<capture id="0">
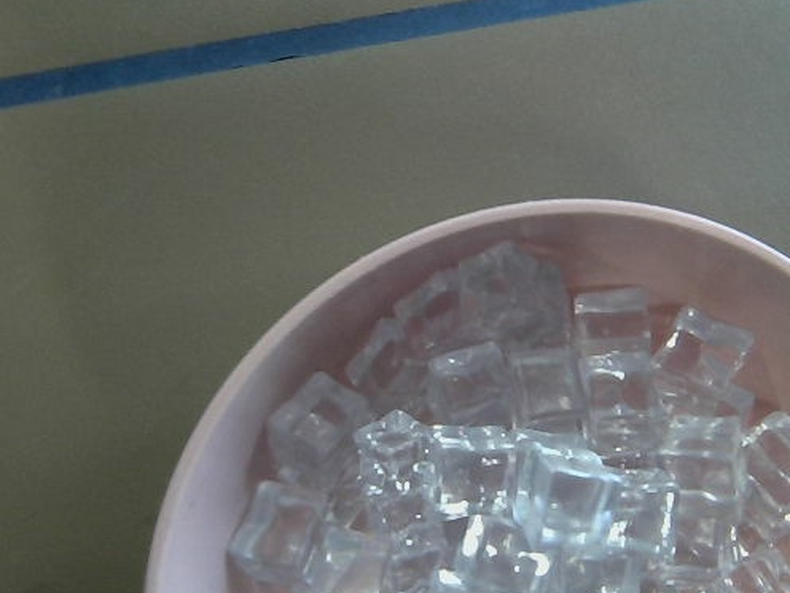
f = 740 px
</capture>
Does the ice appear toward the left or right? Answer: left
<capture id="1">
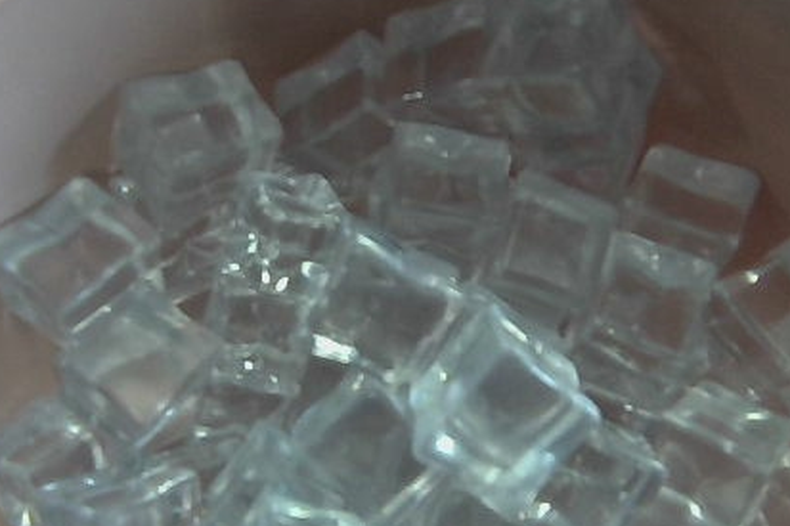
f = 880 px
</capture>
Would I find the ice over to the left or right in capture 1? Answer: left
